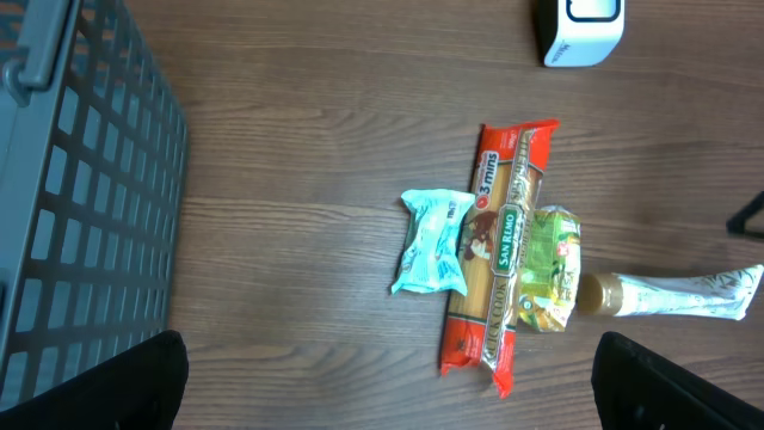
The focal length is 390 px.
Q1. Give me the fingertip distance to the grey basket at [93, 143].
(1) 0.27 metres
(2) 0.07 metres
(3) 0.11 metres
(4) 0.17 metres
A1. 1

